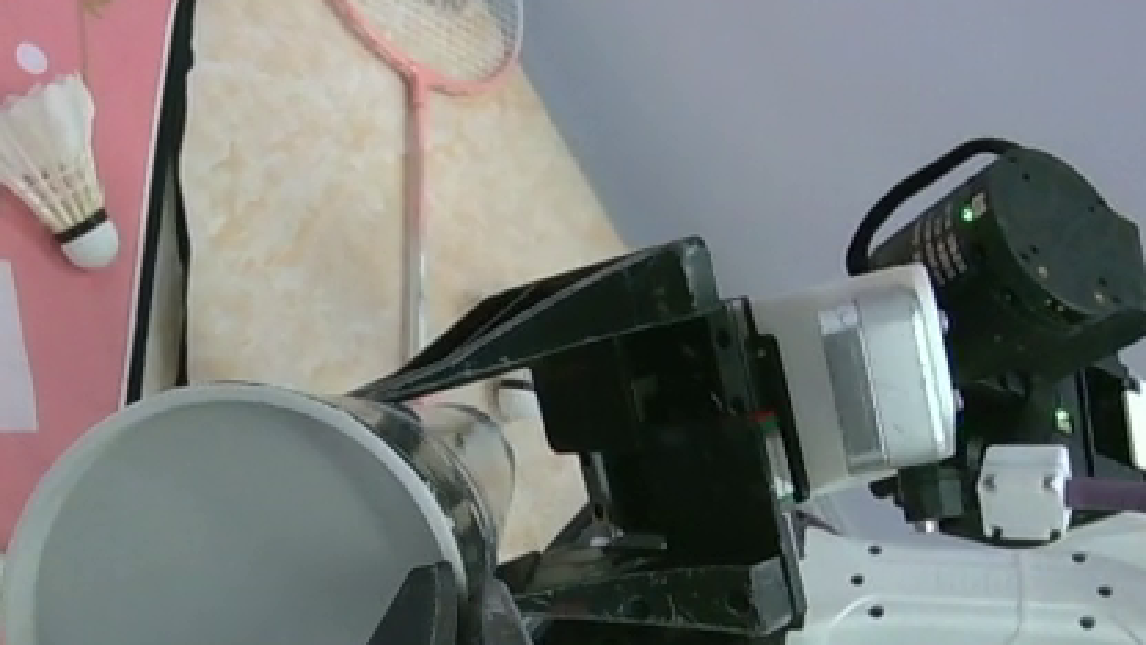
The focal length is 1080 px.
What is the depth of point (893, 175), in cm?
75.8
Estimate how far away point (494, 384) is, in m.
0.69
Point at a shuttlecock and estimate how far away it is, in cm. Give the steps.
Position in the image: (28, 141)
Edge pixels: (12, 101), (90, 268)
Size in the image = √((90 − 12)² + (268 − 101)²) = 184 px
Actual size ≈ 8.2 cm
Distance from the camera = focal length × actual size / size in the image = 1080 × 8.2 / 184 = 48.1 cm
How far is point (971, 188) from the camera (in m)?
0.32
